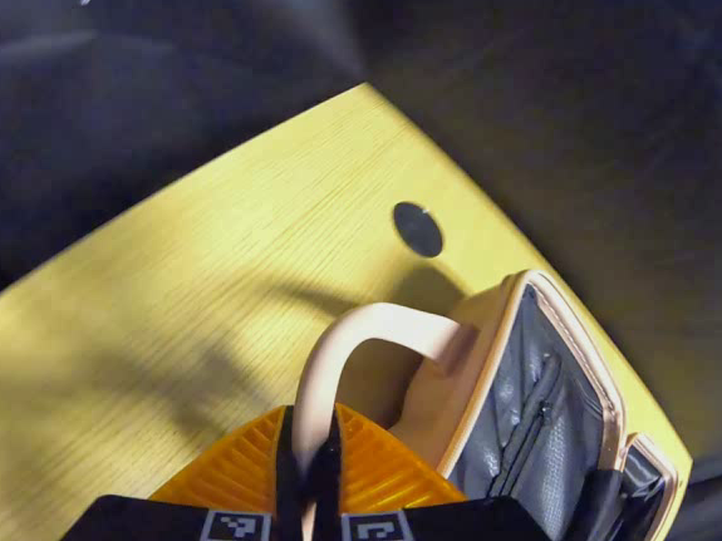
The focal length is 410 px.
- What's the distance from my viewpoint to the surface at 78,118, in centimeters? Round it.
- 26 centimeters from the camera.
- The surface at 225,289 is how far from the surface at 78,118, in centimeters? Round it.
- Straight line: 23 centimeters.
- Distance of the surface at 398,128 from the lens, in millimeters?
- 353 millimeters, roughly.
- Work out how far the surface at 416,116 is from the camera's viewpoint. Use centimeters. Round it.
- Estimated at 34 centimeters.
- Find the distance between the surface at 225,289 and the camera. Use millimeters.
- Around 223 millimeters.
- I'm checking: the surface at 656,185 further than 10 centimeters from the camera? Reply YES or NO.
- YES
